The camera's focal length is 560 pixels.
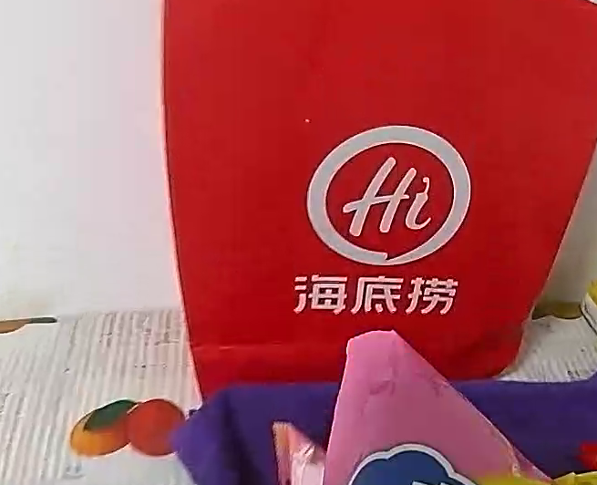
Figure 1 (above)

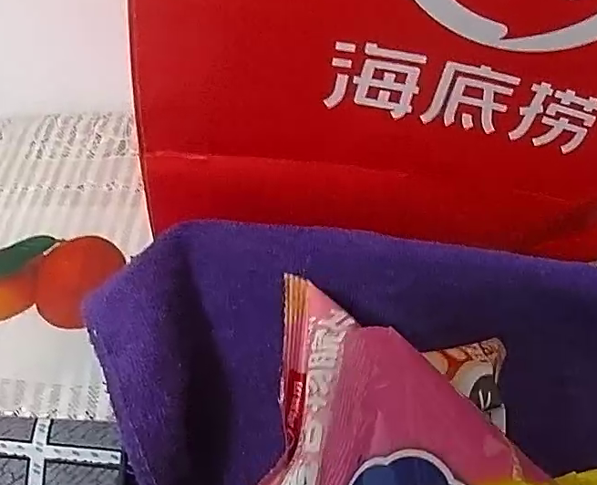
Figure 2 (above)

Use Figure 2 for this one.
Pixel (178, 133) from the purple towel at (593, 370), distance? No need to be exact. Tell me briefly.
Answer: The vector from pixel (178, 133) to the purple towel at (593, 370) has a length of 19 centimeters.
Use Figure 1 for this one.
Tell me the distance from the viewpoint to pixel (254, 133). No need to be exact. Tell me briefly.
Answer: Pixel (254, 133) lies at roughly 26 centimeters from the camera.
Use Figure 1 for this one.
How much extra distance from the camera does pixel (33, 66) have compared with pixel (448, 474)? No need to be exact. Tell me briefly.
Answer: Measured from the camera, pixel (33, 66) sits behind pixel (448, 474) by 25 centimeters.
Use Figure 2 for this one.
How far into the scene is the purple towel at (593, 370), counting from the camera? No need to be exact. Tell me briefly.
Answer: The purple towel at (593, 370) appears at a camera distance of 21 centimeters.
